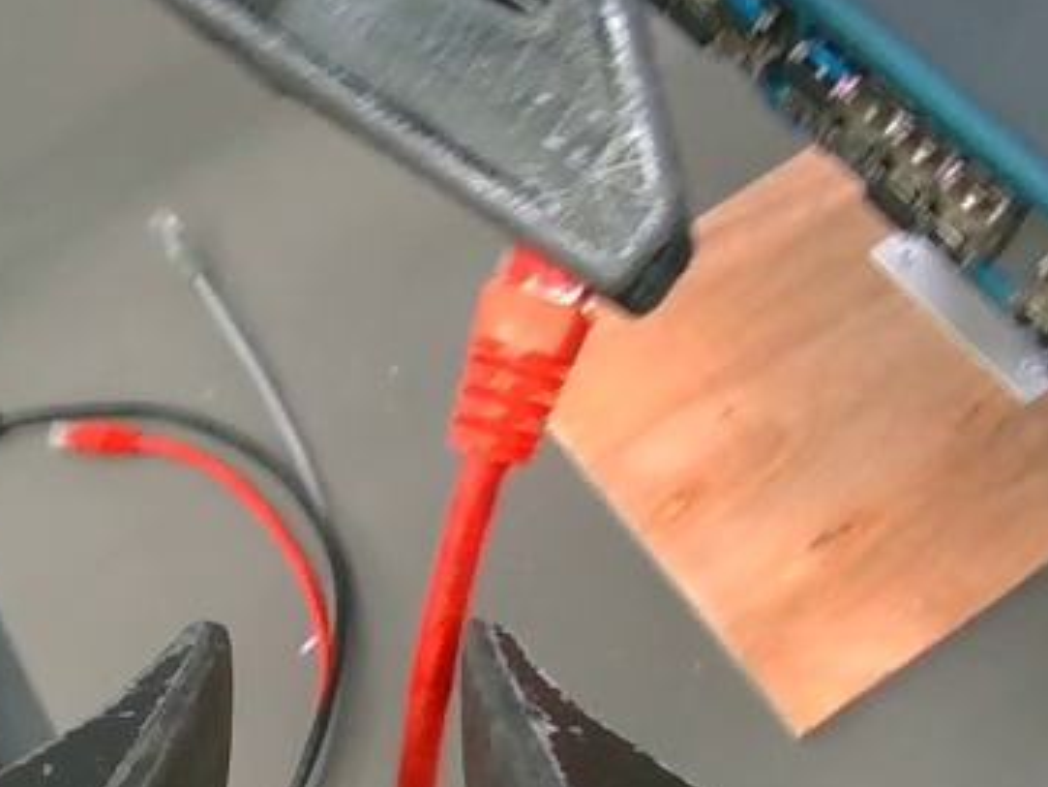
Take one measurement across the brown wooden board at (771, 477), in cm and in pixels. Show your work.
Physical size ≈ 17.0 cm
Opposite edges: (662, 565), (945, 338)
Size in pixels = √((945 - 662)² + (565 - 338)²) = 363 px
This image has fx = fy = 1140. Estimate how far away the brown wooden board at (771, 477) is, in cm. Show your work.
Distance from the camera = focal length × physical size / size in pixels = 1140 × 17.0 / 363 = 53.4 cm
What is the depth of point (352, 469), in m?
0.546
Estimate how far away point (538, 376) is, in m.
0.144
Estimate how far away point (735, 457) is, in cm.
51.0
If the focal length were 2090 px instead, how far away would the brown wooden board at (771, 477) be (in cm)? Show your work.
Distance from the camera = focal length × physical size / size in pixels = 2090 × 17.0 / 363 = 97.9 cm
